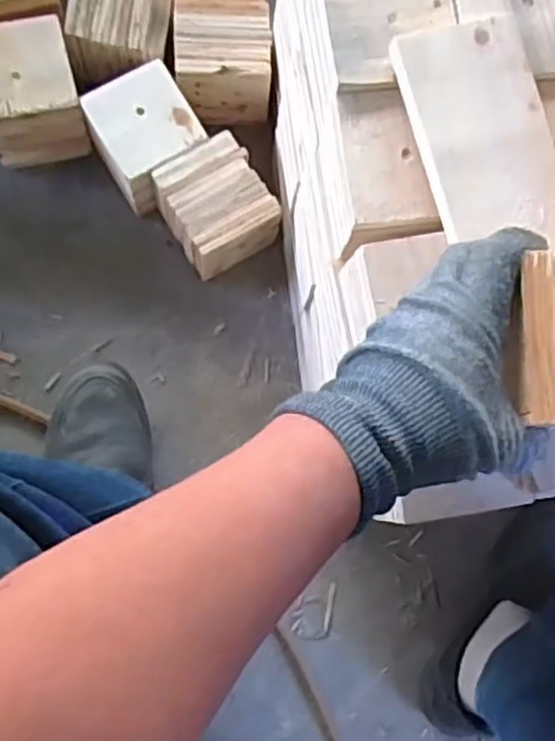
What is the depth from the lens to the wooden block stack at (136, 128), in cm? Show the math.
Edge pixels: (86, 93), (155, 208)
Real size across the line of sight: about 13.3 cm
Size in the image = sqrt((155 - 86)^2 + (208 - 93)^2) = 134 px
Focal length: about 740 px
Depth = focal length * real size / size in the image = 740 * 13.3 / 134 = 73.4 cm
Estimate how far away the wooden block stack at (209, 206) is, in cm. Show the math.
Edge pixels: (183, 153), (246, 260)
Real size across the line of sight: about 12.3 cm
Size in the image = sqrt((246 - 183)^2 + (260 - 153)^2) = 124 px
Depth = focal length * real size / size in the image = 740 * 12.3 / 124 = 73.4 cm
